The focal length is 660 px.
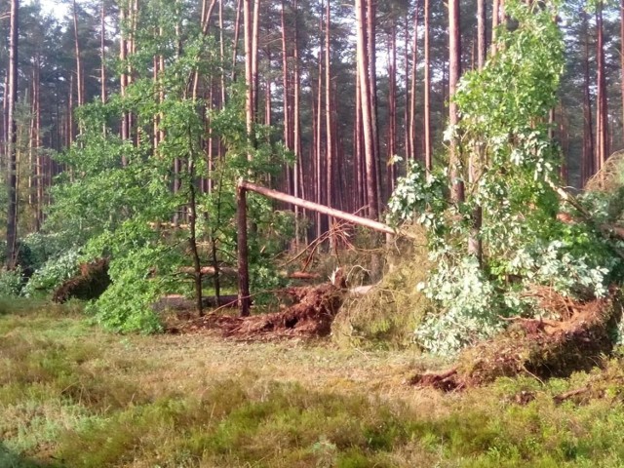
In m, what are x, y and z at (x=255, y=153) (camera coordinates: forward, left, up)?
(13.48, 1.15, 1.65)

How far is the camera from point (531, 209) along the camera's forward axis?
29.1 ft

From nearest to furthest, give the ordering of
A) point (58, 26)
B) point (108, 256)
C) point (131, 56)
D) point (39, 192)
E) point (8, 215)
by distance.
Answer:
point (131, 56) → point (108, 256) → point (8, 215) → point (39, 192) → point (58, 26)

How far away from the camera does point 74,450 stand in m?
5.78

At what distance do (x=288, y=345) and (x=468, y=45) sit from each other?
25.3 m

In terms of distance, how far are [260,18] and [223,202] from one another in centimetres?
1746

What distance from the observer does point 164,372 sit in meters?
8.76

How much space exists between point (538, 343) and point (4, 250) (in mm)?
18140

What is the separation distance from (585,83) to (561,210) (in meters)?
26.9

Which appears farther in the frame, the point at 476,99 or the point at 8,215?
the point at 8,215

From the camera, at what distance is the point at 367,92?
14.8m

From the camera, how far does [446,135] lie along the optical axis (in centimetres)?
951

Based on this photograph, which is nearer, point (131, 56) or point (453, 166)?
point (453, 166)

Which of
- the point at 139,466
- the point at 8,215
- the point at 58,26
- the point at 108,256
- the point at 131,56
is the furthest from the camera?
the point at 58,26

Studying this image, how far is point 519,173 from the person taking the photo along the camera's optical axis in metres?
8.69

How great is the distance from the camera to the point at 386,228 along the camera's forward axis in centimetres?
1118

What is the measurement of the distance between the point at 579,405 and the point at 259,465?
356cm

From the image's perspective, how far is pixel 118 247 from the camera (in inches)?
506

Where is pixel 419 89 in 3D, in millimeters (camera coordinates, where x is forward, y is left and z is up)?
(37094, -6086, 8178)

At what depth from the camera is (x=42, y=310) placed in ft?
49.3

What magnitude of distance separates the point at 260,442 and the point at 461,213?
4.82 m

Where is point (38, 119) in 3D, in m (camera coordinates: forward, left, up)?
(39.47, 16.44, 6.89)

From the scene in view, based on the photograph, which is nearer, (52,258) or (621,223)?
(621,223)
